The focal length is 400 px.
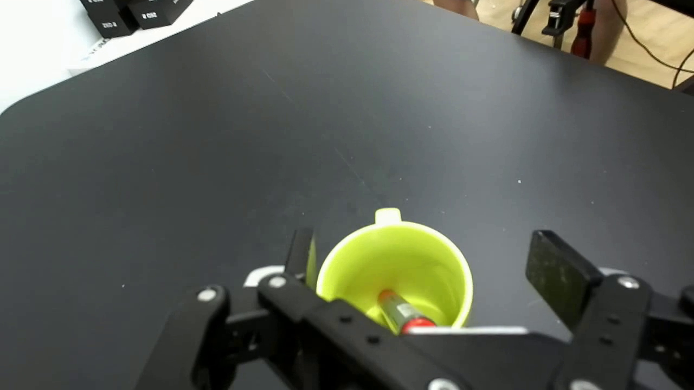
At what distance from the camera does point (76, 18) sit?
1121 mm

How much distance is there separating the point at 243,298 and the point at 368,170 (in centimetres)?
31.4

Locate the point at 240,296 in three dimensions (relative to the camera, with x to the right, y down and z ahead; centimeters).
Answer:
(-3.2, 3.0, 11.9)

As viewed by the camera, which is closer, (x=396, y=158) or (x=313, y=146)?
(x=396, y=158)

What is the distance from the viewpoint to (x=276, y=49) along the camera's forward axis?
650 mm

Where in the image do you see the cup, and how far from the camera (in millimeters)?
(390, 249), 260 millimeters

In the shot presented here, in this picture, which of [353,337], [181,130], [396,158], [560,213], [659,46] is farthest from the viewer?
[659,46]

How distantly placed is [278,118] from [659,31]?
1834 mm

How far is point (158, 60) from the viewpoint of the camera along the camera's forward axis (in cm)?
70.4

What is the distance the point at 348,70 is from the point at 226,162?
0.220 m

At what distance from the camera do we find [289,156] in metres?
0.461

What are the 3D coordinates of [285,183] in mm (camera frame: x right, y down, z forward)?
(-69, -15, 432)

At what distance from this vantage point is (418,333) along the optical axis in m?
0.097

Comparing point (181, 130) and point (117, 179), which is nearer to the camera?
point (117, 179)

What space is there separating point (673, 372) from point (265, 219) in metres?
0.340

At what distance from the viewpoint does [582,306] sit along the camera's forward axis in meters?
0.124

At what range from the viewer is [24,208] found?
0.487 m

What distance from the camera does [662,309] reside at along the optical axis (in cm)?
11.2
